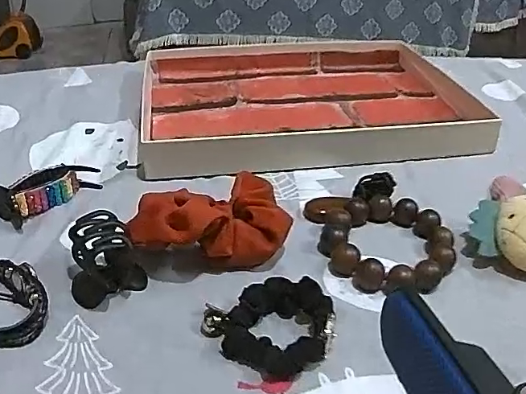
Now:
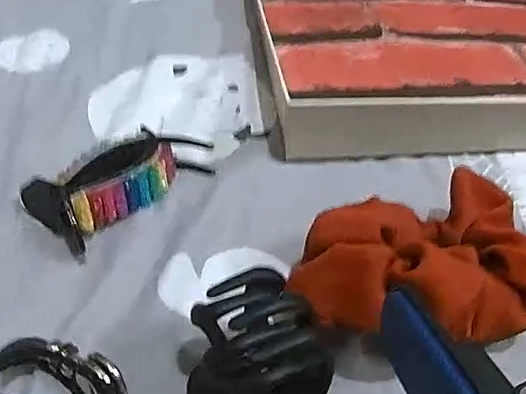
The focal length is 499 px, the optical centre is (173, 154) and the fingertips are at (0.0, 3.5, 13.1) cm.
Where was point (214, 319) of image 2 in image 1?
[79, 237]
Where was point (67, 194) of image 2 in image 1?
[13, 193]
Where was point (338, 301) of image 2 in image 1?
[146, 233]
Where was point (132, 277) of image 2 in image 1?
[46, 237]
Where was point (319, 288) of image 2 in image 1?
[138, 227]
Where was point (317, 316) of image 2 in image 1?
[137, 241]
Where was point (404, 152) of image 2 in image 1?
[226, 173]
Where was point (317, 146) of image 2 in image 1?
[165, 171]
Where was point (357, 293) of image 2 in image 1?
[154, 226]
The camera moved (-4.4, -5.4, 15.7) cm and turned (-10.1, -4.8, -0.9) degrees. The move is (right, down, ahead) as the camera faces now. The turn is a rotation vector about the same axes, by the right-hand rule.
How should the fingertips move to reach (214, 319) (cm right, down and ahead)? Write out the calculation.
Match in image 1: (79, 237)
Lens distortion: small
Corrected for the turn = (79, 237) rotated by (10.1, 4.8, 0.9) degrees = (122, 147)
Shift in y = 147 - 319 = -172 px
Pixels from centre = 147 - 154 = -7 px
Depth = (focal length × move down - pixels from centre × move ahead) / shift = (499 × (-5.4) - (-7) × 15.7) / (-172) = (-2694.6 - (-109.9)) / (-172) = -2584.7 / (-172) = 15.0 cm
Right of the camera ≈ 1.3 cm
Down from the camera ≈ 5.2 cm
From the fingertips = (right, down, depth) - fingertips = (1.3, 5.2, 15.0) - (0.0, 3.5, 13.1) = (1.3, 1.7, 1.9) cm
Would closing now pinch that exact spot? no
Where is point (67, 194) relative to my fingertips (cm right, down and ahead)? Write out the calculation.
Match in image 1: (13, 193)
Lens distortion: small
Corrected for the turn = (13, 193) rotated by (10.1, 4.8, 0.9) degrees = (58, 103)
Shift in y = 103 - 194 = -91 px
Pixels from centre = 103 - 154 = -51 px
Depth = (focal length × move down - pixels from centre × move ahead) / shift = (499 × (-5.4) - (-51) × 15.7) / (-91) = (-2694.6 - (-800.7)) / (-91) = -1893.9 / (-91) = 20.8 cm
Right of the camera = (x - centre x) × depth / focal length = (67 - 173) × 20.8 / 499 = -4.4 cm
Down from the camera = (y - centre y) × depth / focal length = (194 - 154) × 20.8 / 499 = 1.7 cm
From the fingertips = (right, down, depth) - fingertips = (-4.4, 1.7, 20.8) - (0.0, 3.5, 13.1) = (-4.4, -1.8, 7.7) cm
Would closing now pinch that exact spot? no
